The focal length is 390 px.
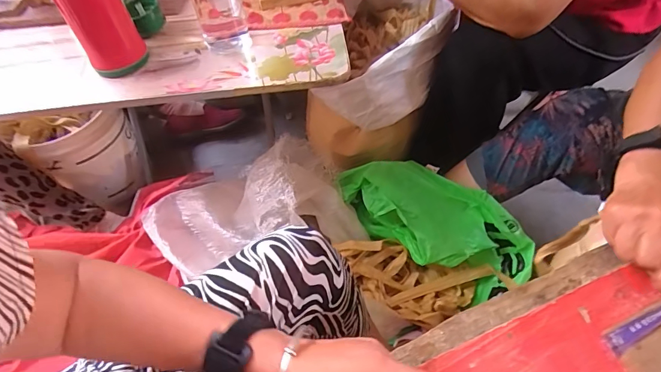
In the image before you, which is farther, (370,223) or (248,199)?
(370,223)

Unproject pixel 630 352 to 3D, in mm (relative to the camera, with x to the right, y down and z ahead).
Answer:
(274, 152, 356)

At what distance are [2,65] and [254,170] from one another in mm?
457

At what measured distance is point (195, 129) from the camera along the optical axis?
50.34 inches

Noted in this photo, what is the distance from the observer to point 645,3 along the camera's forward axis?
679 millimetres

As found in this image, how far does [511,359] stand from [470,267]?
18.68 inches

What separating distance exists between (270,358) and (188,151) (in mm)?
1092

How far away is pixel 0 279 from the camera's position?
9.72 inches

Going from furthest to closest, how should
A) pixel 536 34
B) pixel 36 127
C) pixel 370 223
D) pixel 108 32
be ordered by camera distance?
pixel 36 127 > pixel 370 223 > pixel 536 34 > pixel 108 32

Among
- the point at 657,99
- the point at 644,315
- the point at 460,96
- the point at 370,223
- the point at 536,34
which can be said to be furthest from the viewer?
the point at 370,223

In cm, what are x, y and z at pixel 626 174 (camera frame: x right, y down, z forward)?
(32.9, -1.3, 43.3)

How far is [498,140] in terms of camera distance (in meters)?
0.751

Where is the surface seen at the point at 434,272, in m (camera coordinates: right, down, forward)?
(0.227, 0.188, 0.850)

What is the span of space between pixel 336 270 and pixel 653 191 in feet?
1.177

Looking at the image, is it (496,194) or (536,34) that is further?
(496,194)

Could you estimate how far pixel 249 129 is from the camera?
4.070ft

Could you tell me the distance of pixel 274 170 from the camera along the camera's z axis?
675mm

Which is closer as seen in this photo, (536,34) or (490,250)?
(536,34)

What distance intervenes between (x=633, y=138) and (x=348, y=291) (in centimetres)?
39.6

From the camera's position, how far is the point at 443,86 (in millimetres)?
726

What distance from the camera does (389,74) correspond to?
0.681 meters

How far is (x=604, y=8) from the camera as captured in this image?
680mm

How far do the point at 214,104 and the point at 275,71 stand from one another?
68.2cm
